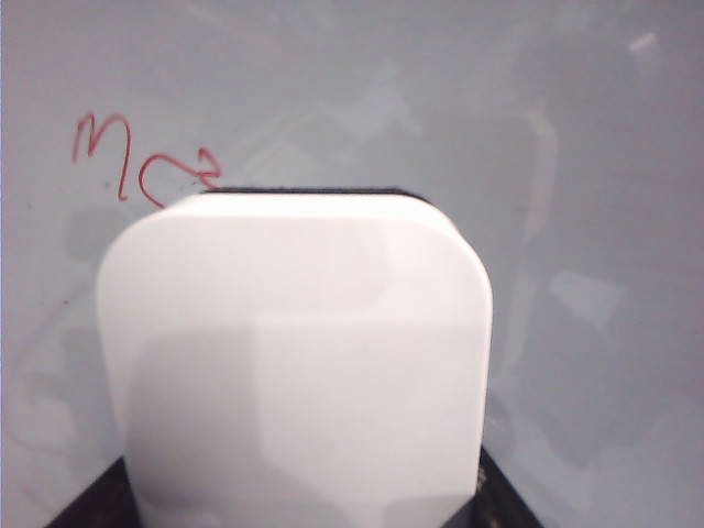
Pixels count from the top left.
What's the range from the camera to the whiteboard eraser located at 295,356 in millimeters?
82 millimeters
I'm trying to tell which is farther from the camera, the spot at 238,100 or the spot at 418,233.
the spot at 238,100
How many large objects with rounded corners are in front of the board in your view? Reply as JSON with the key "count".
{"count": 1}
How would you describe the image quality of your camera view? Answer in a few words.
Grainy and slightly soft
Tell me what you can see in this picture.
A white object with rounded corners and a dark strip along its top edge is in front of a smudged, greyish board with red handwriting, part of which it covers.
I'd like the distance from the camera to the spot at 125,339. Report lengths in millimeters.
79 millimeters
